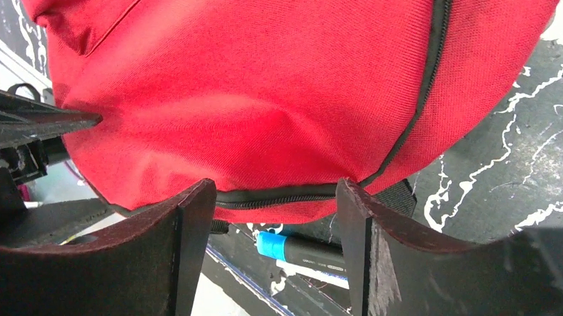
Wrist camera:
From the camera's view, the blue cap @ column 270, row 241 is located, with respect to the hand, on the left.
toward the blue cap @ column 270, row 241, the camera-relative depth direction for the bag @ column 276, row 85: farther
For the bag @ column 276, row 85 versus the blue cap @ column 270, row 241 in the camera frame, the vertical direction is up.
